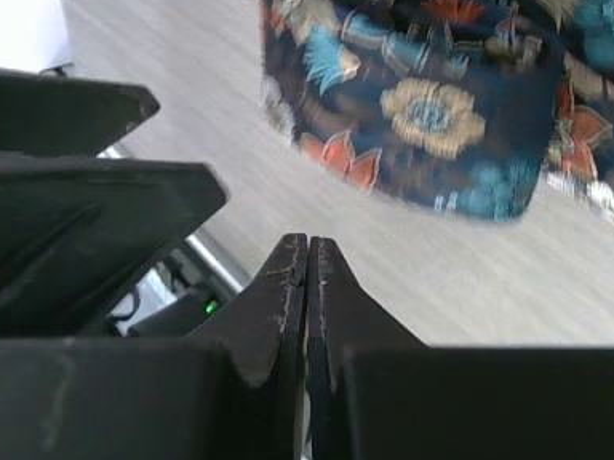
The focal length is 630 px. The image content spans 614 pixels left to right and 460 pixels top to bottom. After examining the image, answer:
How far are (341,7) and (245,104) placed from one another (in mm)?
179

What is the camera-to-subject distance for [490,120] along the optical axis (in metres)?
0.148

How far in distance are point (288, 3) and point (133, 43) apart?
266 mm

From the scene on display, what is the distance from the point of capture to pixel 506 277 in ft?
0.758

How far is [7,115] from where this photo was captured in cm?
22.5

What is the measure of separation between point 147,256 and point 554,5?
0.132 m

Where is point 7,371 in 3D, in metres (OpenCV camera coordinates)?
(-0.016, 0.008, 0.035)

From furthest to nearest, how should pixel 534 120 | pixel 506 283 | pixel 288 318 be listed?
1. pixel 506 283
2. pixel 534 120
3. pixel 288 318

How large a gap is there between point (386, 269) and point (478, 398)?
0.258 metres

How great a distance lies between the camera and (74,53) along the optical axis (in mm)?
499

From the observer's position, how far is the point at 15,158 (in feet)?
0.501

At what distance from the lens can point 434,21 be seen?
18.3 cm

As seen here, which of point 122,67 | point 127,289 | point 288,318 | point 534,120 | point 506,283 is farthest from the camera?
point 122,67

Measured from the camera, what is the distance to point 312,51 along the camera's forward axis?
6.49 inches

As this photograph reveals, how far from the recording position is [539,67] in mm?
141

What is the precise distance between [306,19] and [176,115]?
0.822ft

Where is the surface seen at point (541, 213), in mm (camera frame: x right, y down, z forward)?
(77, -6, 205)

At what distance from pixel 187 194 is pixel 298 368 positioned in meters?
0.109

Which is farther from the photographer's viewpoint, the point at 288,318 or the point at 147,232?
the point at 147,232

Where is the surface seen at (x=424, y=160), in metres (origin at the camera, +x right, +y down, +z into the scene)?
(0.031, -0.019, 0.165)

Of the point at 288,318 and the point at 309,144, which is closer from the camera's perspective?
the point at 288,318

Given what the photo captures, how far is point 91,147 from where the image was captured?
0.244 meters

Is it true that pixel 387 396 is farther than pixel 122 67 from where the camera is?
No
